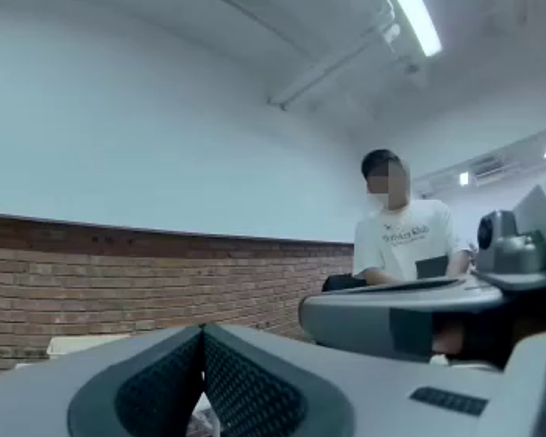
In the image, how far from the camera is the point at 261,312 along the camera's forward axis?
5.507 feet

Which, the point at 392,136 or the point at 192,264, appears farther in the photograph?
the point at 392,136

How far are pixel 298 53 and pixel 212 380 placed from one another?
8.702 ft

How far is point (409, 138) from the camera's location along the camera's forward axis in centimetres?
327.2

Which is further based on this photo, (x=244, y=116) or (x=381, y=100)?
(x=381, y=100)

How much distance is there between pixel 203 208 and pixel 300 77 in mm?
1652

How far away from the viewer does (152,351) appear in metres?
0.074

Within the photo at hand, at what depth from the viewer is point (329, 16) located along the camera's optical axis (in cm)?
190.1

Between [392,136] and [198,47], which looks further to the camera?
[392,136]

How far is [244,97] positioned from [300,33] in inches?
36.26

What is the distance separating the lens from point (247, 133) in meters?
1.833

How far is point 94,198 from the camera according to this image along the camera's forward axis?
874 mm

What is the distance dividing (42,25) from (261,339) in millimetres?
1882

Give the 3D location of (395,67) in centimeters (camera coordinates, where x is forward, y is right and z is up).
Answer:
(264.2, 161.6, 180.6)

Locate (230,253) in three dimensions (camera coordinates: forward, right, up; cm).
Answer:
(158.5, -28.7, -24.3)

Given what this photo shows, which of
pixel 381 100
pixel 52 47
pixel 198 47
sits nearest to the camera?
pixel 52 47

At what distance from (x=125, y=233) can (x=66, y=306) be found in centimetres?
48.7

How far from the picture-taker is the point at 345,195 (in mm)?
2958

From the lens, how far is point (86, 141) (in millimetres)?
879

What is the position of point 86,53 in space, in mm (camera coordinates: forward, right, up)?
(923, -1033, 1017)

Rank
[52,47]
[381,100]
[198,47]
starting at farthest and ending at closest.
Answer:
1. [381,100]
2. [198,47]
3. [52,47]

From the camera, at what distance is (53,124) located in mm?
757

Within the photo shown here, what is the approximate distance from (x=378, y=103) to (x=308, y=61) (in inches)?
61.62
